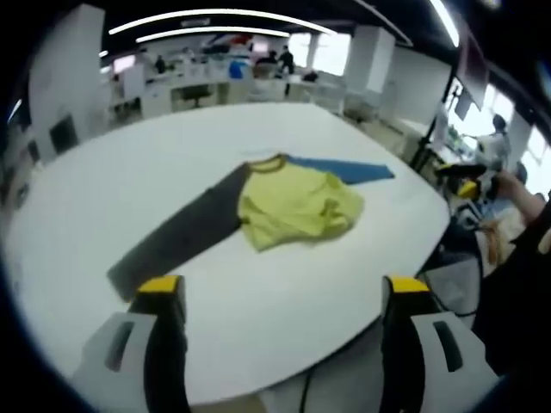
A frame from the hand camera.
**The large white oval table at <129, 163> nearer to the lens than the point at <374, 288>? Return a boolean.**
False

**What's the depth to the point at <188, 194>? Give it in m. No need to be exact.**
0.41 metres

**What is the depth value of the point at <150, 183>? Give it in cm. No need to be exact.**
42 centimetres

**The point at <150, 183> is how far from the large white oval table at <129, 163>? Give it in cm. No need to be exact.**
19 centimetres

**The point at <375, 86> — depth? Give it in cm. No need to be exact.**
339 centimetres

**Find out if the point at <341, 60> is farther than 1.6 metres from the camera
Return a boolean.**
True

